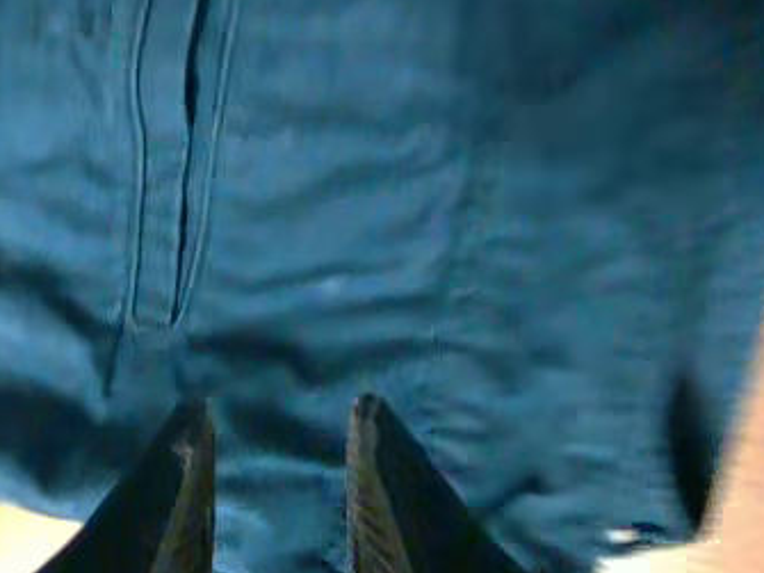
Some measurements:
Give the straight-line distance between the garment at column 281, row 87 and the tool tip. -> 102 mm.
